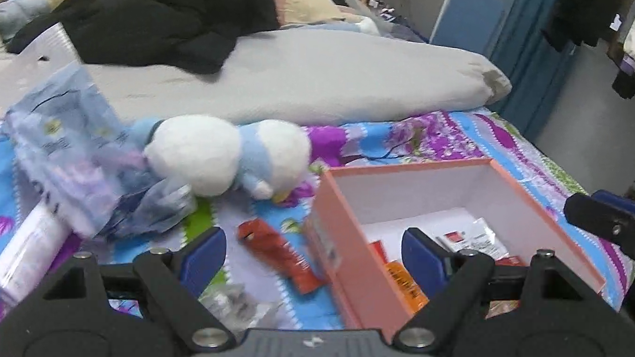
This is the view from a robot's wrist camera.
Which is safer from a crop that removes the bottom part of the photo, the red packet located at (x=257, y=234) or the white-and-blue plush toy?
Answer: The white-and-blue plush toy.
If you could just squeeze the red packet located at (x=257, y=234) through an opening, would the white-and-blue plush toy make it through that same opening?
Answer: No.
Scrolling through this picture from its lower end, which of the red packet located at (x=257, y=234) or the white-and-blue plush toy do you come across first?
Answer: The red packet.
Would the claim that the white-and-blue plush toy is smaller than the red packet located at (x=257, y=234) be incorrect for the real objects?
Answer: Yes.
